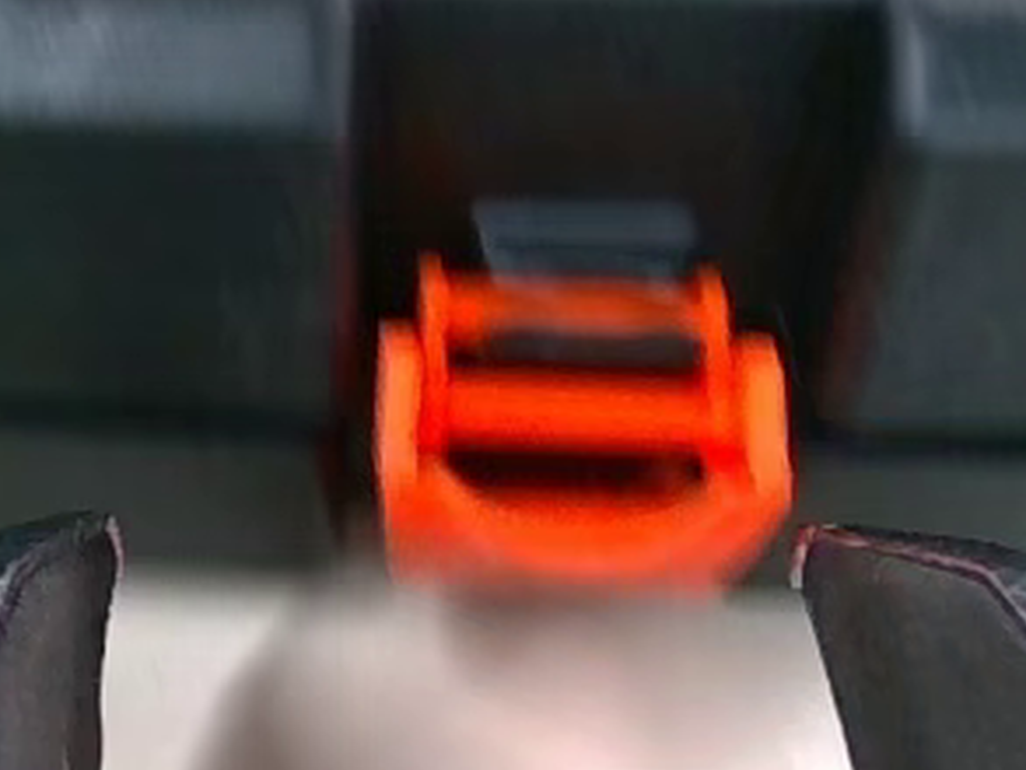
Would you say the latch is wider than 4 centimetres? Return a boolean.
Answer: False
